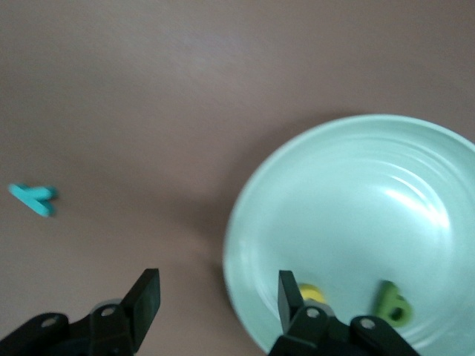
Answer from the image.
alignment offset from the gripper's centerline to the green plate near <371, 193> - right 11 centimetres, then up 4 centimetres
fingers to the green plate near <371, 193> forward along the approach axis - 5 centimetres
